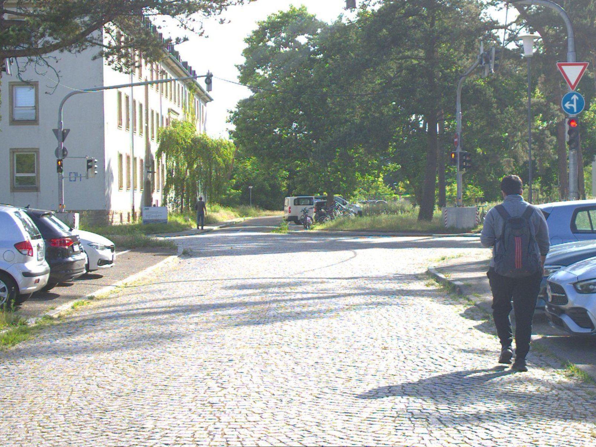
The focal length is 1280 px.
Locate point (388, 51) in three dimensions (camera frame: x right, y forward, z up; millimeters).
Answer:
(4175, 58926, 7897)

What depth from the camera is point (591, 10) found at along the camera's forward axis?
51270 mm

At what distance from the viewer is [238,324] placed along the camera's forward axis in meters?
15.4

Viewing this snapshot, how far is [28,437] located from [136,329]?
6.81 meters

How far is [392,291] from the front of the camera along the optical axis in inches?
820

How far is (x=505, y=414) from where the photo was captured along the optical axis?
9.13 meters

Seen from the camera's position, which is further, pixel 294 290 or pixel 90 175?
pixel 90 175

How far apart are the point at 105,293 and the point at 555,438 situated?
47.7 ft

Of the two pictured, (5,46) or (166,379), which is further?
(5,46)

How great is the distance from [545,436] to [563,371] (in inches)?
142

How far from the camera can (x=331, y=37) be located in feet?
245

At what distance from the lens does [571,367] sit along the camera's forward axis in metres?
12.1

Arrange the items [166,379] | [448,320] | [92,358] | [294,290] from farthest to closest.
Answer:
[294,290], [448,320], [92,358], [166,379]

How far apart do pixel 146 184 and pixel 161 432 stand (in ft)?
232

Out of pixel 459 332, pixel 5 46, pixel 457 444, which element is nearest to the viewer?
pixel 457 444

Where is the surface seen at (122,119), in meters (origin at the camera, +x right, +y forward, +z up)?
(-9.40, 68.31, 5.53)

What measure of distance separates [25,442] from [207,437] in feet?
3.76

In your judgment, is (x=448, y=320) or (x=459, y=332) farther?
(x=448, y=320)

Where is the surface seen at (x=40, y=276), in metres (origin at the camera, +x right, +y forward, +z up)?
(-3.58, 17.77, -0.73)

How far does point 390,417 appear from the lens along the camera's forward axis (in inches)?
349

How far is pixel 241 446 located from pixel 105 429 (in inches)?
42.4

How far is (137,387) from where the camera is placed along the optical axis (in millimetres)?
10244

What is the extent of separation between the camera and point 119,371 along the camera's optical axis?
11417 mm
